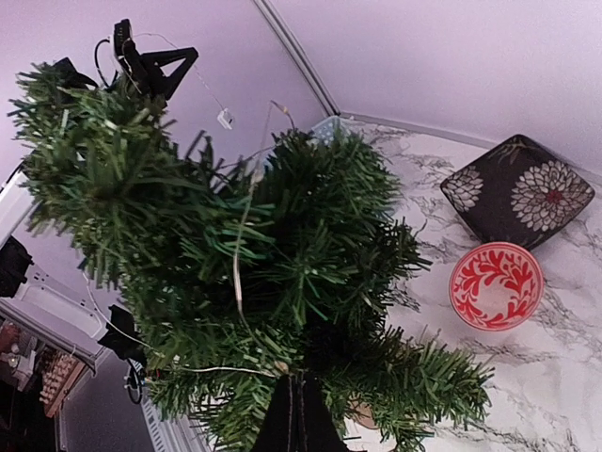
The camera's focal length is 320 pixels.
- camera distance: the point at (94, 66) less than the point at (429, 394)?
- No.
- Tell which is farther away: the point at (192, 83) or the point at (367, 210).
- The point at (192, 83).
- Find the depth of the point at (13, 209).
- 359 mm.
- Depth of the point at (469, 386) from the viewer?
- 142 mm.
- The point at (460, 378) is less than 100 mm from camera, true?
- No.
